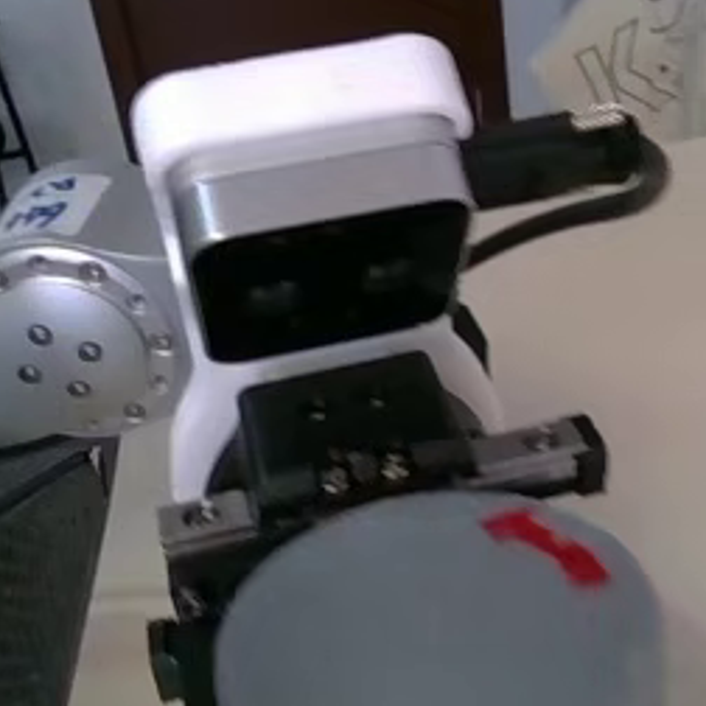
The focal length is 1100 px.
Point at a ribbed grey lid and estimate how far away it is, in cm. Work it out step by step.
Position in the image: (444, 662)
Endpoints: (217, 670), (659, 670)
Apparent size = 659 - 217 = 442 px
True size ~ 4.2 cm
Depth = focal length * true size / apparent size = 1100 * 4.2 / 442 = 10.5 cm
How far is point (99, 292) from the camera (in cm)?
25.4
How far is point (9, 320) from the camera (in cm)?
25.5
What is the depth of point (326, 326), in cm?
18.3
